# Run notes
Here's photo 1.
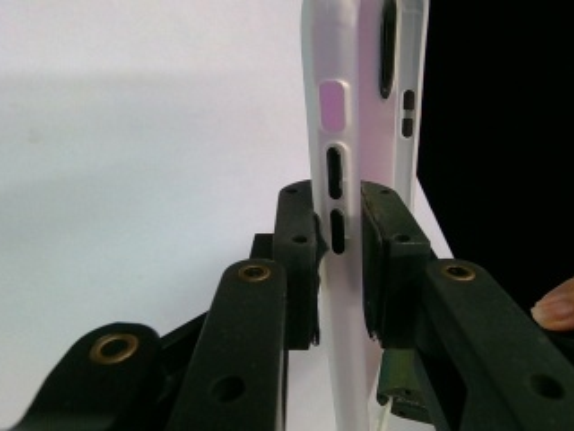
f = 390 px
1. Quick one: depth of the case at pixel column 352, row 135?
Approximately 8.4 cm.
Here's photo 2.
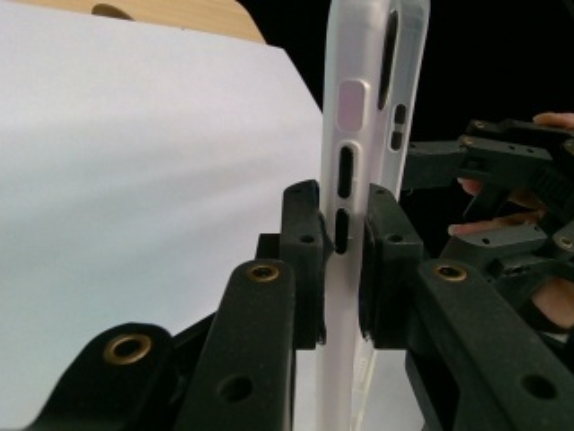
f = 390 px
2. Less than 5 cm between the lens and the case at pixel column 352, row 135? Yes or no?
No.
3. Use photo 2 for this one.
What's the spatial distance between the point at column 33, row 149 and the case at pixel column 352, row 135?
Straight line: 25.0 cm.
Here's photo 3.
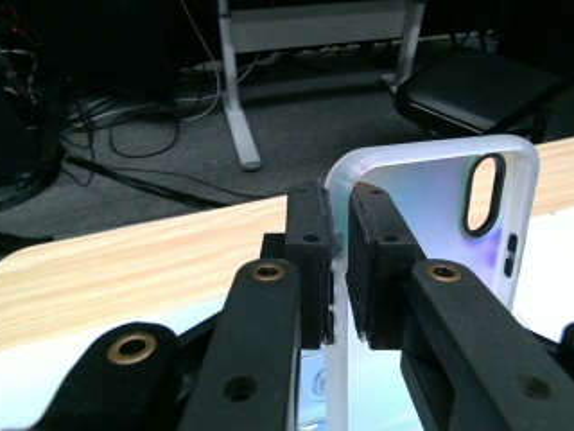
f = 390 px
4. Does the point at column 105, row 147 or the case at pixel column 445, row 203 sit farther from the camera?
It's the point at column 105, row 147.
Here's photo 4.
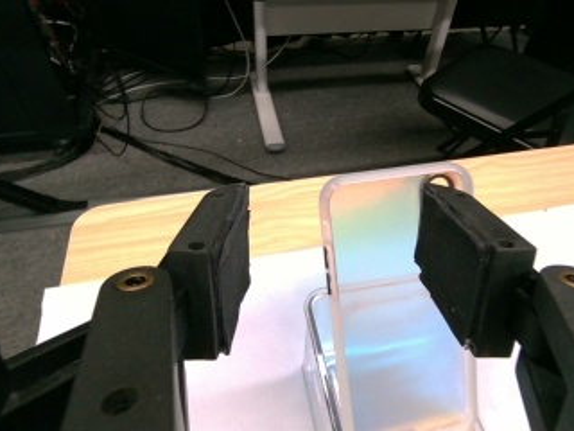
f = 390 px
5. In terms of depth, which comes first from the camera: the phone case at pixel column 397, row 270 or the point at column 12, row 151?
Going with the phone case at pixel column 397, row 270.
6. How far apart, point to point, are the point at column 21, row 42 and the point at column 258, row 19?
~72.1 cm
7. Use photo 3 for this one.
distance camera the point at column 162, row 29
127.3 cm from the camera.
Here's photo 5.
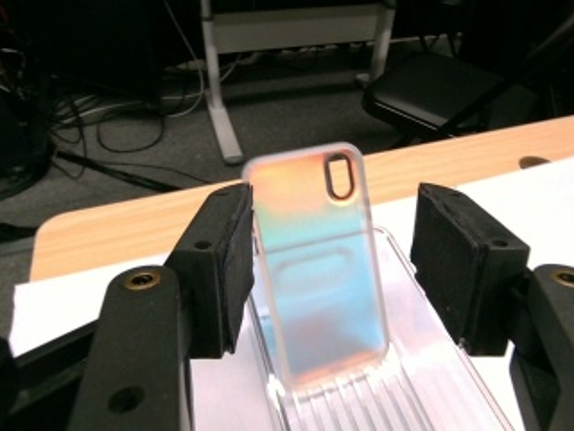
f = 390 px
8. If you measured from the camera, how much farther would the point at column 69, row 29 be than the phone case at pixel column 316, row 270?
By about 121.3 cm.
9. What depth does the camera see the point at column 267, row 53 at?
It's roughly 210.0 cm from the lens.
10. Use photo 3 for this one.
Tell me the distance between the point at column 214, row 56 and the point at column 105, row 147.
Somewhere around 62.6 cm.
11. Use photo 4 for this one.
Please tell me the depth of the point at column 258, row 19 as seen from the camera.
Close to 136.5 cm.
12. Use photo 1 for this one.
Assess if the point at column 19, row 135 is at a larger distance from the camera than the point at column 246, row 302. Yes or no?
Yes.
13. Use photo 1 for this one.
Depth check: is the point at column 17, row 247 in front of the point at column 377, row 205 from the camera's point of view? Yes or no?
No.
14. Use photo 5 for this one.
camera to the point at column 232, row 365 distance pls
Looks like 25.9 cm.
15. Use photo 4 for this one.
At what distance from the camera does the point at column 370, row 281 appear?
Somewhere near 18.8 cm.
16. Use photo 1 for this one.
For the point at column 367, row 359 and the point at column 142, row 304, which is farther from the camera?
It's the point at column 142, row 304.
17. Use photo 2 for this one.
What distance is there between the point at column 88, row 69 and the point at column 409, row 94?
Around 28.2 cm, point to point.
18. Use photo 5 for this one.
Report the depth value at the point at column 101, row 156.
Depth: 144.0 cm.
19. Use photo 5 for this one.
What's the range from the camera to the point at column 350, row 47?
Estimated at 218.1 cm.
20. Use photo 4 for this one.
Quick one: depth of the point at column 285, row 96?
It's about 163.5 cm away.
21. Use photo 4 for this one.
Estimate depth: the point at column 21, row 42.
109.4 cm from the camera.
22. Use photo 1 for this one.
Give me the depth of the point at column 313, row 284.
Approximately 8.3 cm.
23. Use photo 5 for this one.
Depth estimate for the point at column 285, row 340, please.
About 23.8 cm from the camera.
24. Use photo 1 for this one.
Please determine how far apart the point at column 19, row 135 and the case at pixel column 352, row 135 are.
It comes to 20.9 cm.
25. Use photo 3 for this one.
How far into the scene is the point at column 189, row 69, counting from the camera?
Looks like 172.0 cm.
